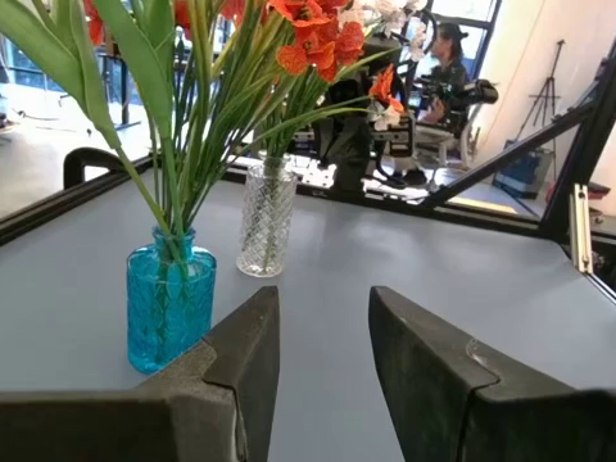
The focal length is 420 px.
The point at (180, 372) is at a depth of 62 millimeters.
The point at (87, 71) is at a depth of 208 millimeters.
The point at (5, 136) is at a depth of 3403 millimeters.
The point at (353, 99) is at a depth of 517 millimeters.
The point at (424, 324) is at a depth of 83 millimeters.
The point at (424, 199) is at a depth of 751 millimeters.
